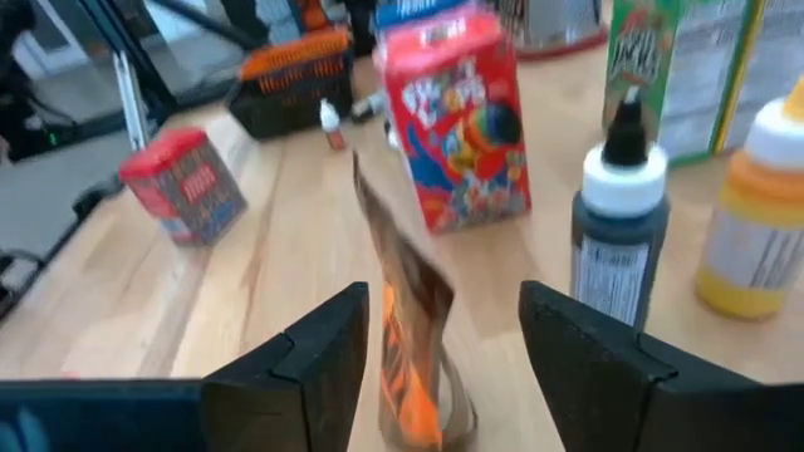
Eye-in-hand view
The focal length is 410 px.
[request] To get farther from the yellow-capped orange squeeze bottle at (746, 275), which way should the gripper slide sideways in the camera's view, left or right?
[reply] left
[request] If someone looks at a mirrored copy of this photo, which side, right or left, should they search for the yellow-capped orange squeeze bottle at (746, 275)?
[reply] left
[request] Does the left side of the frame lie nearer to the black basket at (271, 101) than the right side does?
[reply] yes
